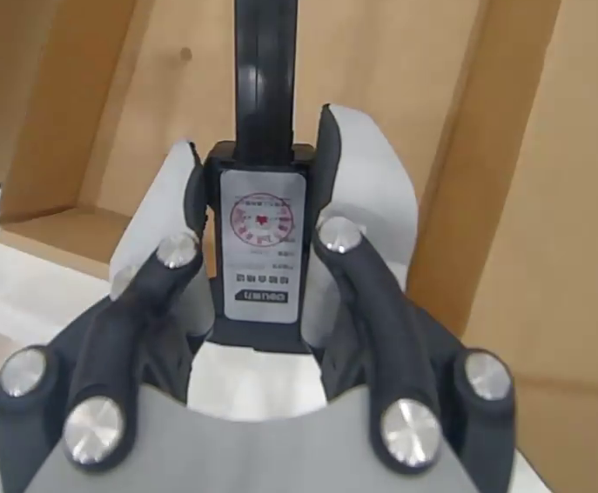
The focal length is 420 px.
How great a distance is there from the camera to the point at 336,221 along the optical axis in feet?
0.295

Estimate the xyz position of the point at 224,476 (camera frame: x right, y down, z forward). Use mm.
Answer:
(-10, 30, 61)

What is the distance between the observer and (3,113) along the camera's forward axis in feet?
0.663

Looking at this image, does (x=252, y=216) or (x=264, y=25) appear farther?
(x=252, y=216)

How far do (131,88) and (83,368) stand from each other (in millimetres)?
204

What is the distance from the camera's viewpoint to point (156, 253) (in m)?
0.086

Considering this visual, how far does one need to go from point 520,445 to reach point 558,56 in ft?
0.516

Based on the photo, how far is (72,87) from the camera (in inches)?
7.61

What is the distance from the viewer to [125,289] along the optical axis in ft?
0.263

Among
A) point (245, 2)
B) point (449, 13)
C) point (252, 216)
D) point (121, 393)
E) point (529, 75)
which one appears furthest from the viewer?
point (449, 13)

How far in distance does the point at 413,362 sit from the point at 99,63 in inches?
8.62

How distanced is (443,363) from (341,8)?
21.0 cm

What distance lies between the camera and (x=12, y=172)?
0.175 metres

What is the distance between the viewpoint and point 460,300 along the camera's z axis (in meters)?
0.199

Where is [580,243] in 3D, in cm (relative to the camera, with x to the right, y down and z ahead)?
(12.4, -0.1, 19.5)

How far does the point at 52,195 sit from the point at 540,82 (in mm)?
241

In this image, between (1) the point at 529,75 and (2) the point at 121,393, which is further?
(1) the point at 529,75

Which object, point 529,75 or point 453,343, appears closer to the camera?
point 453,343

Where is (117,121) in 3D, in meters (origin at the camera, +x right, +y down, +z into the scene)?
(-0.107, -0.072, 0.230)

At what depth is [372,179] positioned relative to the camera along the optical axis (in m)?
0.097

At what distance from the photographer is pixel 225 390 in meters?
0.268

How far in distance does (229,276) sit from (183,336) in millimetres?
38

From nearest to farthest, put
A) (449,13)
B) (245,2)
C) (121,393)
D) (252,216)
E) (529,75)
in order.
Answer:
1. (121,393)
2. (245,2)
3. (252,216)
4. (529,75)
5. (449,13)
